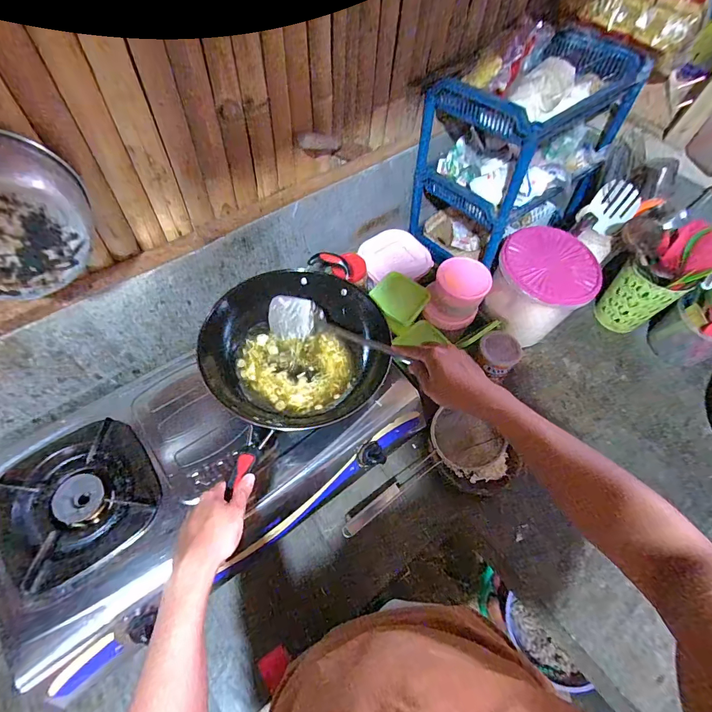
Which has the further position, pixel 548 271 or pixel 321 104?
pixel 548 271

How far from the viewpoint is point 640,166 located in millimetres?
849

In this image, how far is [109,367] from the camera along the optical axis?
2.391ft

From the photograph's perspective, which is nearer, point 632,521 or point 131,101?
point 632,521

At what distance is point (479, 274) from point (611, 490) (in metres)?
0.523

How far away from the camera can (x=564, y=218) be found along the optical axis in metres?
1.032

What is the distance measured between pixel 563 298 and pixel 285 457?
0.633 m

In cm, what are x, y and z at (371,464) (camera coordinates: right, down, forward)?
(2.8, 19.5, 69.8)

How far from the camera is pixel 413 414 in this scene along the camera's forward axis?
0.746 metres

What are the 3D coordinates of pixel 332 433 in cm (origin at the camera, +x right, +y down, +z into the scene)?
(-4.2, 13.7, 68.8)

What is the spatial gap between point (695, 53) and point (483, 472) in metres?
0.970

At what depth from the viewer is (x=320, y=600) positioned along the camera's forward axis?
668 mm

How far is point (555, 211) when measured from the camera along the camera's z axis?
1041 millimetres

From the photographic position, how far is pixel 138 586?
55.9cm

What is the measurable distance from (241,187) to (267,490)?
506mm

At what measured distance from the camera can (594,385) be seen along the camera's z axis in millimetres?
886

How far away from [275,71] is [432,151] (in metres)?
0.439

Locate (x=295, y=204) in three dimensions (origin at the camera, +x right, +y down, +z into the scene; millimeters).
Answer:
(-116, -290, 745)

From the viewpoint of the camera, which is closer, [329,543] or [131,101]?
[131,101]

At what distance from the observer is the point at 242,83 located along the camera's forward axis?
1.788 feet

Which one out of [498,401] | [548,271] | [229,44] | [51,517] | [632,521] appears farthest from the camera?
[548,271]

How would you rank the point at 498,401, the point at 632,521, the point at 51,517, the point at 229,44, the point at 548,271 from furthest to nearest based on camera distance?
the point at 548,271, the point at 51,517, the point at 229,44, the point at 498,401, the point at 632,521

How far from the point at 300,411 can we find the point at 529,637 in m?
0.958
